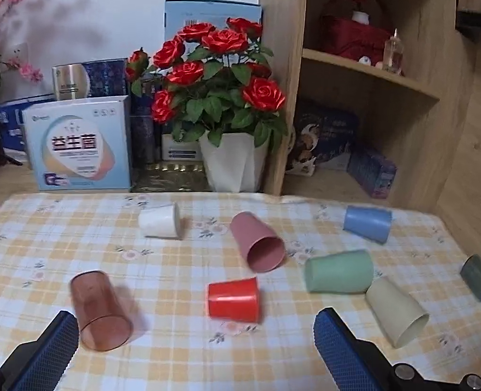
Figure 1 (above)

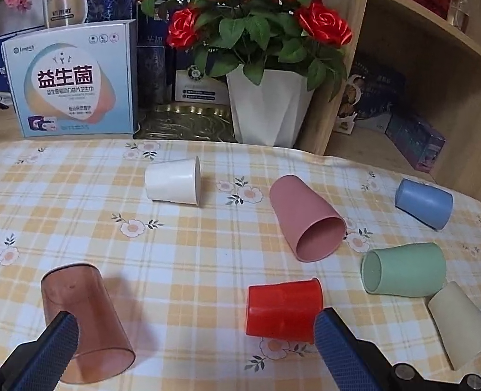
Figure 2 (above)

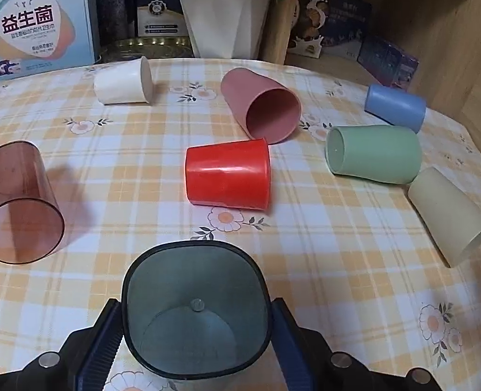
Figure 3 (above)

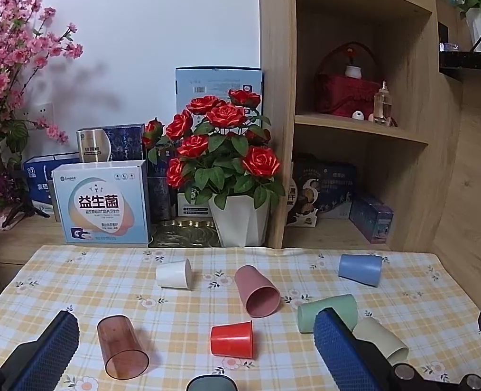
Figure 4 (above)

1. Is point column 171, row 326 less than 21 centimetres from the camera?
No
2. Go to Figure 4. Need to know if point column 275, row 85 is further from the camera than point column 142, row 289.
Yes
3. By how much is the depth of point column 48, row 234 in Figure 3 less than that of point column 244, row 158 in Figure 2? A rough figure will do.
31 centimetres
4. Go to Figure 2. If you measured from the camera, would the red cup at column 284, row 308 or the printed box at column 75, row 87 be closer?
The red cup
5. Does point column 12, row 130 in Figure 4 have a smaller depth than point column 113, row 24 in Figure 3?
No
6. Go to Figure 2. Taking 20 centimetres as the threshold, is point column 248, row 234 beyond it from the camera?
Yes
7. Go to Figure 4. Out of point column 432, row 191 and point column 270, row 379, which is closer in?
Point column 270, row 379
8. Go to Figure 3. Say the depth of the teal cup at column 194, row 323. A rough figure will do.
11 centimetres
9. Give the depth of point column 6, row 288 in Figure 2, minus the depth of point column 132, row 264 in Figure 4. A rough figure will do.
-43 centimetres
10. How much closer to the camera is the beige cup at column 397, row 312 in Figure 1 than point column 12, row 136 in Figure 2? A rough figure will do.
16 centimetres
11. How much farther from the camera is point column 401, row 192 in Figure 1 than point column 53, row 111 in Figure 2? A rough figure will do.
29 centimetres
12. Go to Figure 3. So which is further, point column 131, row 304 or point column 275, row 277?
Point column 275, row 277
